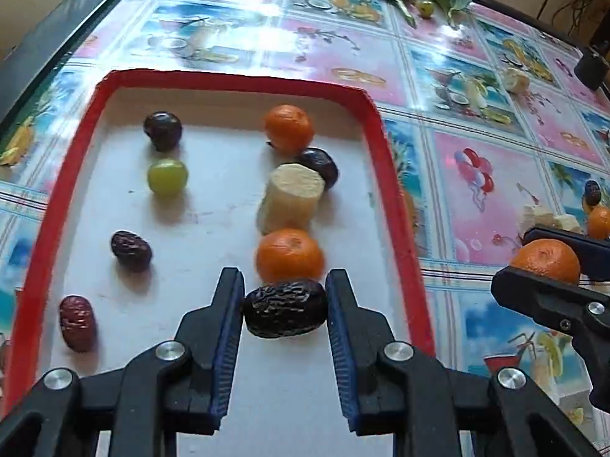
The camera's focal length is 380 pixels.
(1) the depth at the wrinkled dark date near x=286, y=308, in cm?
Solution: 11.0 cm.
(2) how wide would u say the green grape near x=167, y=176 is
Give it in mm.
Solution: 24 mm.
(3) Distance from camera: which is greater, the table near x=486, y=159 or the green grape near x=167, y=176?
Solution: The table.
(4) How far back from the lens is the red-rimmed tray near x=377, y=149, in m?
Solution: 0.260 m.
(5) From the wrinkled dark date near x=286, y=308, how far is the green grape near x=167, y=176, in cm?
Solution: 13.2 cm.
